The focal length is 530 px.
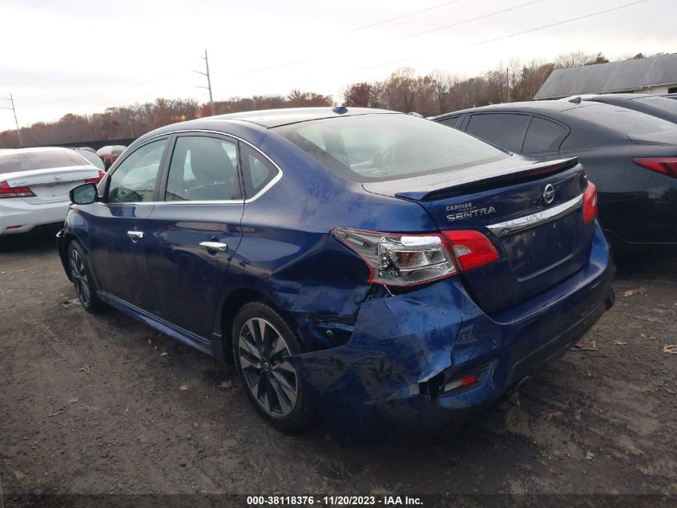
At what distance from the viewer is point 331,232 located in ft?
7.67

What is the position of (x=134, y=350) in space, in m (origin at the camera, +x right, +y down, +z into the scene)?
(-1.62, 0.76, 4.21)

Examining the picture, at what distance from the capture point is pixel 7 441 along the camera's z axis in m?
3.06

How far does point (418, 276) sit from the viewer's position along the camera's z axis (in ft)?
7.02

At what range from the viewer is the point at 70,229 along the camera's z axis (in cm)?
493

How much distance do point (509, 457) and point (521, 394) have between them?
0.59 meters

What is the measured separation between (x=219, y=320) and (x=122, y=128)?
84.9 metres

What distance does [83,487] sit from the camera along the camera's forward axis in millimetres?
2602

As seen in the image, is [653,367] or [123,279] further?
[123,279]

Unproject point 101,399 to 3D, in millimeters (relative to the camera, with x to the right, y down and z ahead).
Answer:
(-1550, 948, 3463)

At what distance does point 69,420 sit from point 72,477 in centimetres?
65

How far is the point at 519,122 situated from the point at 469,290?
359 centimetres

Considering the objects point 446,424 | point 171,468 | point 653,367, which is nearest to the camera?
point 446,424

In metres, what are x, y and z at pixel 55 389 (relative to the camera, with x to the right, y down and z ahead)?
(-1.95, 0.93, 3.65)

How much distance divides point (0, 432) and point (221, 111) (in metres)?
57.7

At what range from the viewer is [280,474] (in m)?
2.58

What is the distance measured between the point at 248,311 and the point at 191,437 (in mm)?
804

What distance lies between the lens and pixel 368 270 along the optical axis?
2199 mm

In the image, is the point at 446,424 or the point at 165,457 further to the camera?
the point at 165,457

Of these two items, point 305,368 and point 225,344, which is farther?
point 225,344

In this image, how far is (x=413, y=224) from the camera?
2150 millimetres

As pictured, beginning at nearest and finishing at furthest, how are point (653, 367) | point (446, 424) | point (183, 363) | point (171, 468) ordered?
1. point (446, 424)
2. point (171, 468)
3. point (653, 367)
4. point (183, 363)

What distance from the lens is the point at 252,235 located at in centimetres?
272
